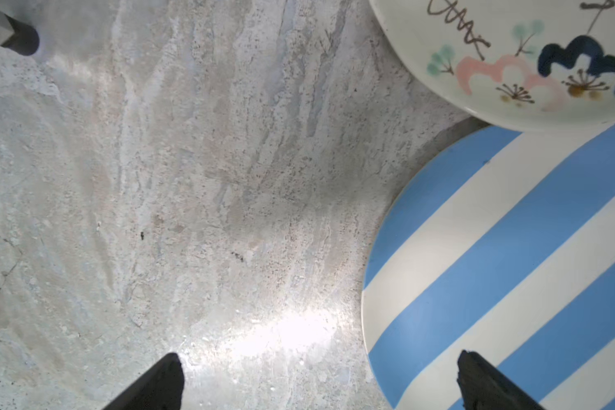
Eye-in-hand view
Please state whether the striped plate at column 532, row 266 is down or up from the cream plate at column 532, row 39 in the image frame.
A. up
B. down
B.
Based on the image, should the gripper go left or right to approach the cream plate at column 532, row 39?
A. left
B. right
B.
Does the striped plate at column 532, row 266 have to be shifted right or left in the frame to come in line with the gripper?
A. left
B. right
A.
